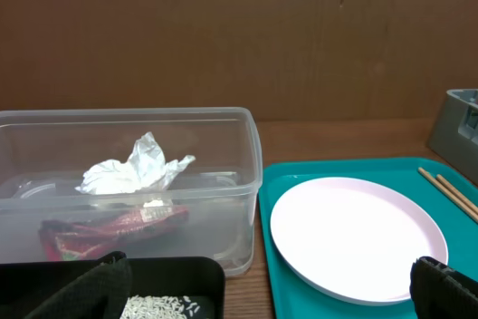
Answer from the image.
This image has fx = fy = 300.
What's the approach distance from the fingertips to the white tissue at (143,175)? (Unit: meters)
0.231m
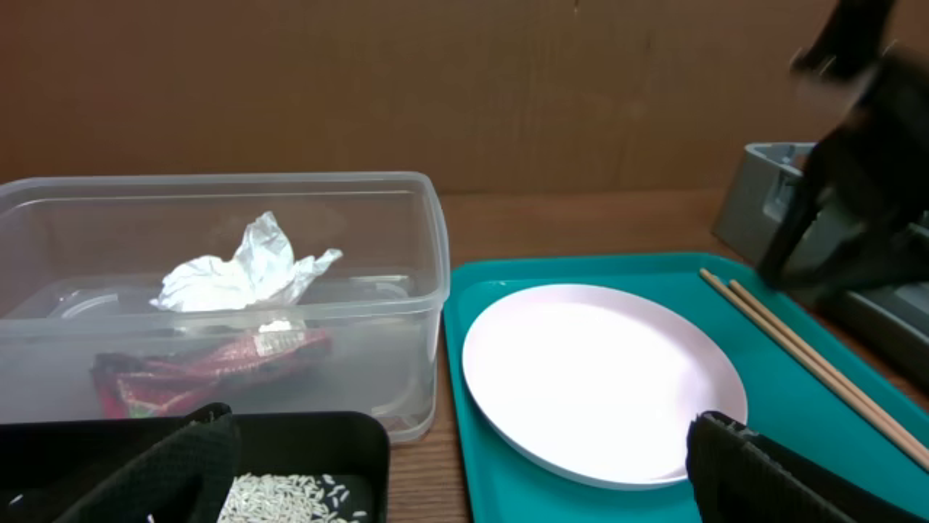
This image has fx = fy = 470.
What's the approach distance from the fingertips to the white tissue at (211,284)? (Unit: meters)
0.227m
